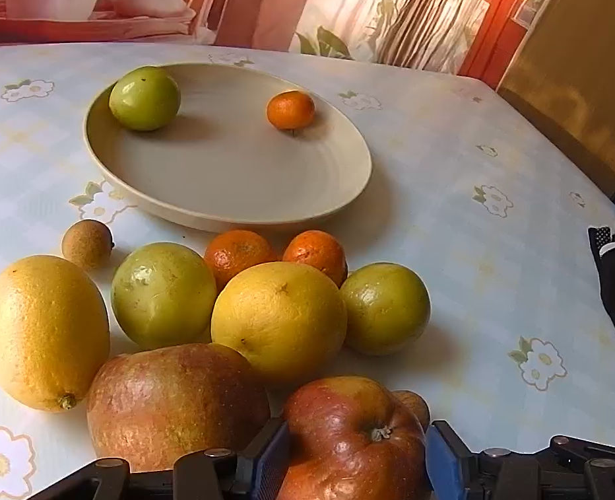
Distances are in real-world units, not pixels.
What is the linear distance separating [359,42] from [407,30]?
0.075 meters

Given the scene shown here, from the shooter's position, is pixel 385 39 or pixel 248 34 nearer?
pixel 248 34

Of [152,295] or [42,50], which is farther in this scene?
[42,50]

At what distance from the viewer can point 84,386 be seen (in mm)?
162

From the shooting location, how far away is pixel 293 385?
19.4 centimetres

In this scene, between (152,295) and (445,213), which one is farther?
(445,213)

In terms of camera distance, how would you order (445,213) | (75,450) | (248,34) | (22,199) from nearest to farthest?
1. (75,450)
2. (22,199)
3. (445,213)
4. (248,34)

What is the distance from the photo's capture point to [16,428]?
171 millimetres

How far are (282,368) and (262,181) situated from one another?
0.168 metres

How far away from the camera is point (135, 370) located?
147mm

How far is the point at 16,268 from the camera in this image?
16.5 centimetres

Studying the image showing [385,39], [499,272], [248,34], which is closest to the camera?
[499,272]

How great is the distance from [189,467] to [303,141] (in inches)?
12.26

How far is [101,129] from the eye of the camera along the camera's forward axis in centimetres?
29.5

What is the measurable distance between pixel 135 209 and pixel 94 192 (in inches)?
1.20

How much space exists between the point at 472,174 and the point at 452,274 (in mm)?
153

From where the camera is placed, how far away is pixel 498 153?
1.600 ft

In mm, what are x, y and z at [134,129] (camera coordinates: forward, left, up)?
(322, 121, 86)

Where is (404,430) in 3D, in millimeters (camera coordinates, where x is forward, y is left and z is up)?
(162, -34, -63)

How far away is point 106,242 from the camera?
0.764ft

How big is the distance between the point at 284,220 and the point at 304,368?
0.099 m

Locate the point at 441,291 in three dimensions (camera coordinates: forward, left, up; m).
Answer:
(0.306, -0.086, -0.026)

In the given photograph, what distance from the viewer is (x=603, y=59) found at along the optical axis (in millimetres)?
693
